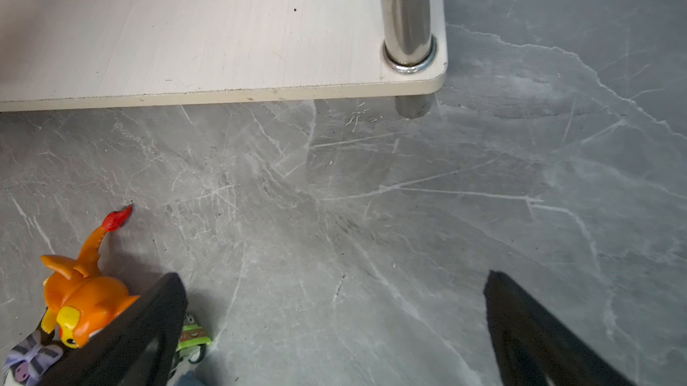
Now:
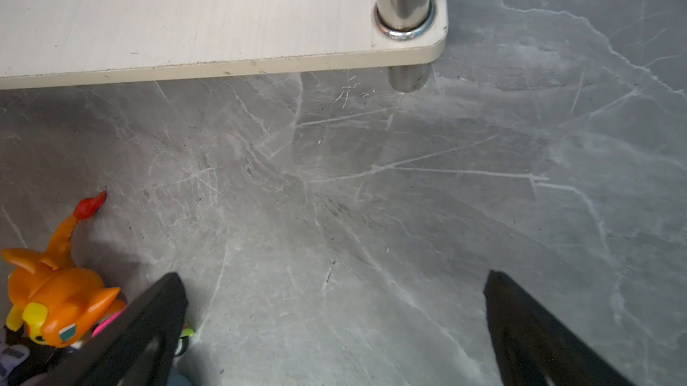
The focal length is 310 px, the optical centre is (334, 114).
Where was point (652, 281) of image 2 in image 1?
[642, 299]
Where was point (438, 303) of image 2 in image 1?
[441, 316]
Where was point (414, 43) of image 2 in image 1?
[417, 76]
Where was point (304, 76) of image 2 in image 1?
[317, 102]
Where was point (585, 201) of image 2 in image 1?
[577, 222]
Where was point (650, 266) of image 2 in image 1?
[640, 285]
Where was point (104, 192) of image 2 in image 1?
[130, 206]
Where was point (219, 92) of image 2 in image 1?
[238, 115]
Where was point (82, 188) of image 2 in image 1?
[109, 202]
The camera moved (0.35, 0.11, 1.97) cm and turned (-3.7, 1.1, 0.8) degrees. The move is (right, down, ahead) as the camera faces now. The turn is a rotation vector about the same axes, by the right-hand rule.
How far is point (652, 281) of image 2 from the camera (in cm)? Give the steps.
Match in image 1: (642, 299)
Lens distortion: small, but non-square pixels can throw off triangulation
Estimated depth ≈ 15.2 cm
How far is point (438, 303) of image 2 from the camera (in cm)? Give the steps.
Match in image 1: (441, 316)
Lens distortion: small, but non-square pixels can throw off triangulation
Estimated depth ≈ 17.0 cm
